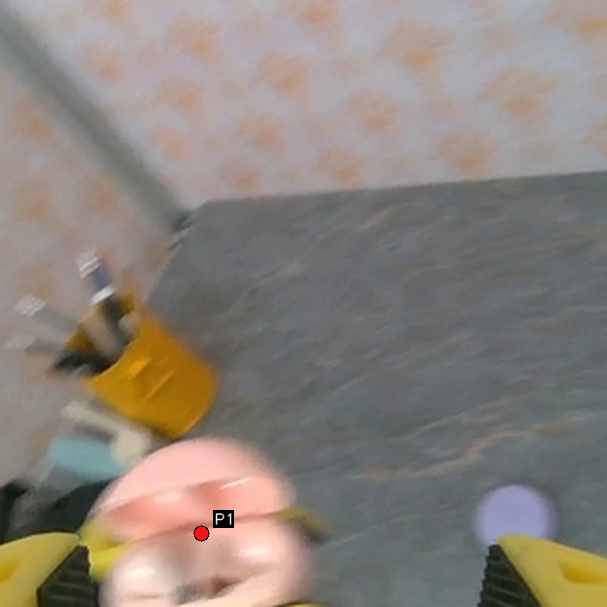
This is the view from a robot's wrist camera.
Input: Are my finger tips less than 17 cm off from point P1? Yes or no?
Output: Yes
